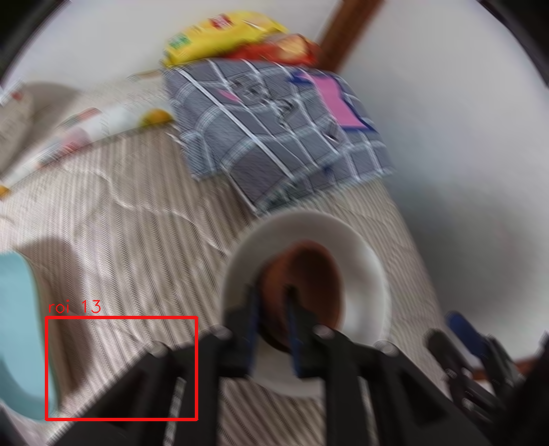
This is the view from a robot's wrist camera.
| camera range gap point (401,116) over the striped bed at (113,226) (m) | 0.157 |
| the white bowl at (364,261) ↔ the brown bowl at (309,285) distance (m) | 0.050 |
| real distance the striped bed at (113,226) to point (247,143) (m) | 0.133 |
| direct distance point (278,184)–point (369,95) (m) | 0.390 |
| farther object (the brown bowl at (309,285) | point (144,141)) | point (144,141) |
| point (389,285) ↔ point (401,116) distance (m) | 0.326 |
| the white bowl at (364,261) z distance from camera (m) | 0.150 |
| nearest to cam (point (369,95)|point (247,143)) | point (247,143) |
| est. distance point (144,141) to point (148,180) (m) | 0.058 |
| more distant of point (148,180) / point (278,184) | point (148,180) |
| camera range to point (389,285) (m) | 0.219 |
